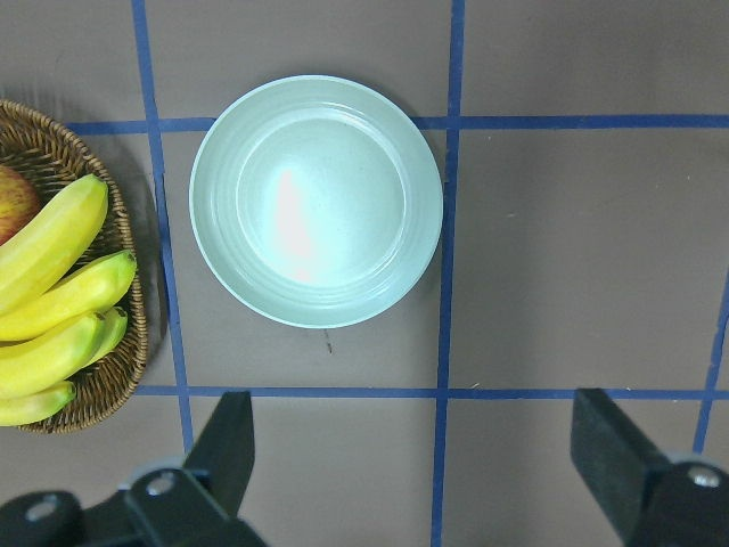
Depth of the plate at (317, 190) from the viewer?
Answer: 43.1 cm.
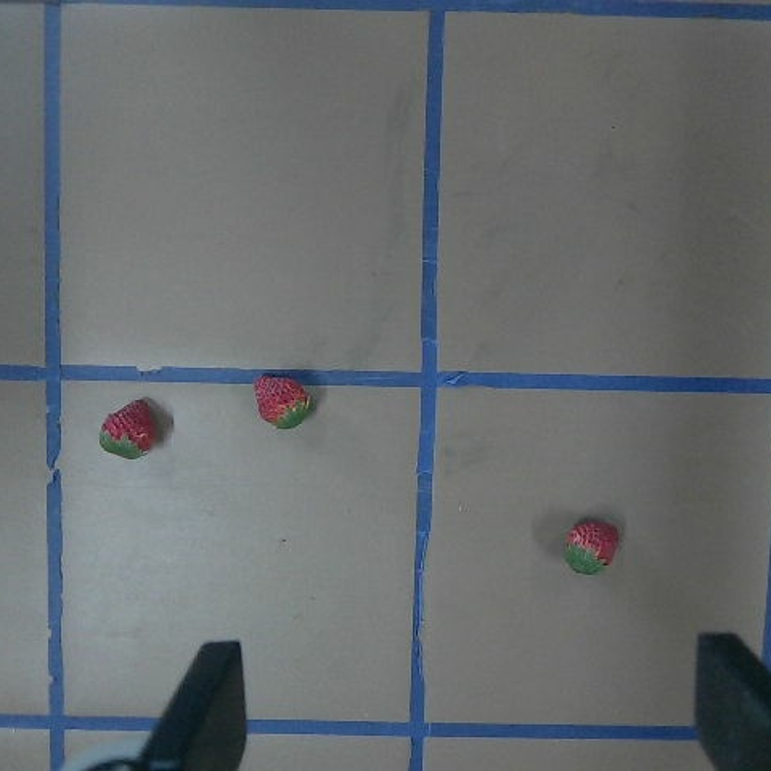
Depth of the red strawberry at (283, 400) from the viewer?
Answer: 45.9 cm.
